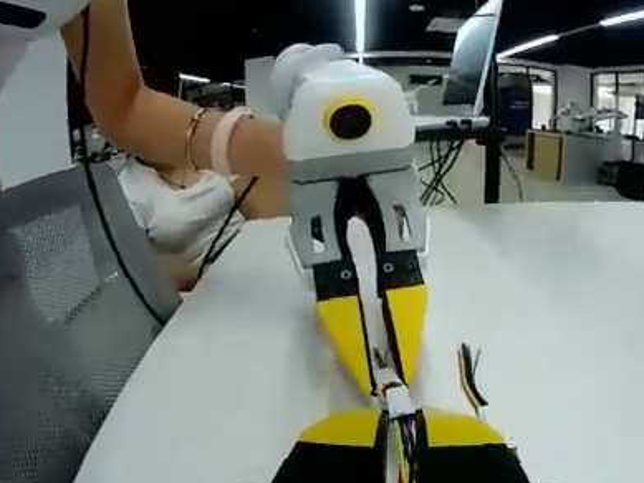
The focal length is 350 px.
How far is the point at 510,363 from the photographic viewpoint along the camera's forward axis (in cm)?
20.2

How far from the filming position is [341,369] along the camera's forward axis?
0.741 feet

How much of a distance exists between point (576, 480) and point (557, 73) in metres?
6.35

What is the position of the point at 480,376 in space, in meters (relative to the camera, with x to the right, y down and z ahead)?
(0.100, 0.088, 0.197)

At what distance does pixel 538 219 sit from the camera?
1.552 ft

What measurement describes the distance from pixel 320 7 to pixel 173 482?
4.74 meters

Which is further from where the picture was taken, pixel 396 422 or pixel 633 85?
pixel 633 85

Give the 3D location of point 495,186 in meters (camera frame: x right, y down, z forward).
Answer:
(0.382, -0.129, 0.707)

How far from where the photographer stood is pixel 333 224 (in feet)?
0.67

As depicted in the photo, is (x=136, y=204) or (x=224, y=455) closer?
(x=224, y=455)

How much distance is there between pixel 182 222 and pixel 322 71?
709mm

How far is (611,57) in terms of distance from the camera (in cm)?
376.8

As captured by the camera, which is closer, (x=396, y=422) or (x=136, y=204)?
(x=396, y=422)

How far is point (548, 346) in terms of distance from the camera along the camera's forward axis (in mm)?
207

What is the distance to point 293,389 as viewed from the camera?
0.698 ft

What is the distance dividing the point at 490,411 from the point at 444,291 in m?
0.15

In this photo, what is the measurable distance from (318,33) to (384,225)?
5.45 meters

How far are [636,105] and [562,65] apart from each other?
2.10 metres

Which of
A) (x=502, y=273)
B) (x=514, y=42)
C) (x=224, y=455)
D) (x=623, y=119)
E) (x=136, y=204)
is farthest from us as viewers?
(x=514, y=42)

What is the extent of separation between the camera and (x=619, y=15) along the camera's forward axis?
2.38m

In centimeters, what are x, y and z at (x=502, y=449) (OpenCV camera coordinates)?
(4.5, 5.5, 7.1)

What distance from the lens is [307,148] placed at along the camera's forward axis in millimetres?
195

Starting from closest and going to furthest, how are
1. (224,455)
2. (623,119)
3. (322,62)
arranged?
1. (224,455)
2. (322,62)
3. (623,119)
